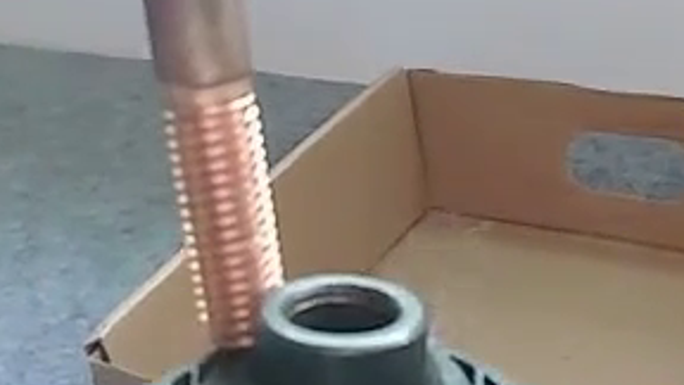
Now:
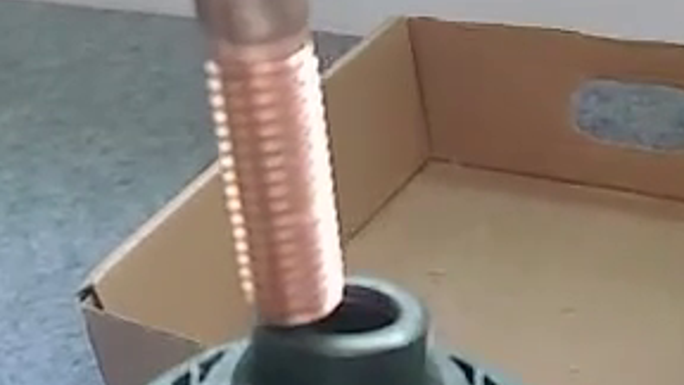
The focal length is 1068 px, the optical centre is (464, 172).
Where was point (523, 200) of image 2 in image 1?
[522, 249]
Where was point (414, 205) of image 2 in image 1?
[414, 254]
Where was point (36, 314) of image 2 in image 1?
[42, 365]
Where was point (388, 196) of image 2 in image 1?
[389, 244]
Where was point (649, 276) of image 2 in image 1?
[646, 326]
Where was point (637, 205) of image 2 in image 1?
[634, 254]
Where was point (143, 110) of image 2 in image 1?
[147, 158]
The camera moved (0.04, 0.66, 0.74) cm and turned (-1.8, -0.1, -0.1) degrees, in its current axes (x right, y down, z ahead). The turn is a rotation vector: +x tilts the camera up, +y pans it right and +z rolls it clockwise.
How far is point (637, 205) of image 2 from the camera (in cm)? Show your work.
In image 1: (634, 254)
Lens distortion: small
With the camera's turn undone = (634, 254) rotated by (1.8, 0.1, 0.1) degrees = (635, 221)
Parallax in y = 221 - 205 = 16 px
Pixels from centre = 221 - 172 = 49 px
Depth = (focal length * move down - pixels from centre * move ahead) / parallax = (1068 * 0.66 - 49 * 0.74) / 16 = (704.88 - 36.26) / 16 = 668.62 / 16 = 41.8 cm
